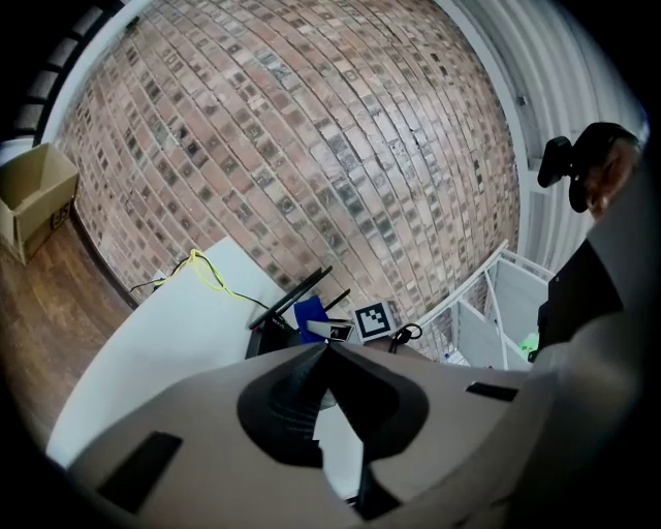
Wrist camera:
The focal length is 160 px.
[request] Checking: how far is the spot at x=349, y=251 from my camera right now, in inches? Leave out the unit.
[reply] 23.0
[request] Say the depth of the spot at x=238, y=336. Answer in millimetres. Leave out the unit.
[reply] 279
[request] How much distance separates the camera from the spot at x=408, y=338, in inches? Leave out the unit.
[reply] 10.1
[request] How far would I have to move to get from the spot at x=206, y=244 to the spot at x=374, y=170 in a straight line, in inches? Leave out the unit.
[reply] 25.3
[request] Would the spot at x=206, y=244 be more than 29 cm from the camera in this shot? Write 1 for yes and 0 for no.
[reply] 1
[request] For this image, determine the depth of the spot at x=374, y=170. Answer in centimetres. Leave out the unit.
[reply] 47.9
